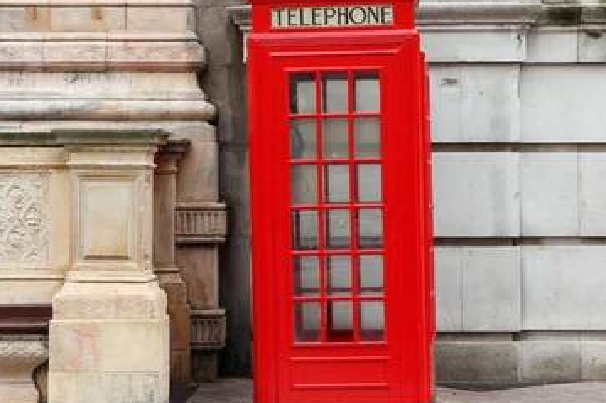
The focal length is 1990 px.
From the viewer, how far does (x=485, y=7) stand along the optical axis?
12280 millimetres

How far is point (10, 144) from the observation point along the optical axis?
35.8ft

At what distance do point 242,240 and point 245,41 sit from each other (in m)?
1.29

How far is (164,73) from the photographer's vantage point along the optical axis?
40.5 feet

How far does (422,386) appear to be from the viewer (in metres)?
11.1

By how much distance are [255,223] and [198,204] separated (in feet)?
4.47

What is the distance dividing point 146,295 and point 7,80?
225 cm

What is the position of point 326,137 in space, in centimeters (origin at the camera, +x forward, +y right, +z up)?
(1106, 13, 36)

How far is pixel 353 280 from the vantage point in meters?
11.1

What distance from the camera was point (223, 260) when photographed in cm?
1259

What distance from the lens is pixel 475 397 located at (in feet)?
38.9

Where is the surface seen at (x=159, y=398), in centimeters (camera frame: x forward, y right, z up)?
(1072, -77, -106)

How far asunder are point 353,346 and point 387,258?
53 centimetres

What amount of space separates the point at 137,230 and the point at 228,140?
6.44 feet

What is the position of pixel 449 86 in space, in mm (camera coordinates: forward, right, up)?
(12409, 919, 718)

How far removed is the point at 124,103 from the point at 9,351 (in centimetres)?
217

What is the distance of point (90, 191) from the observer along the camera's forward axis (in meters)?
10.8

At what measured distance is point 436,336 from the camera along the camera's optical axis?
41.1 feet
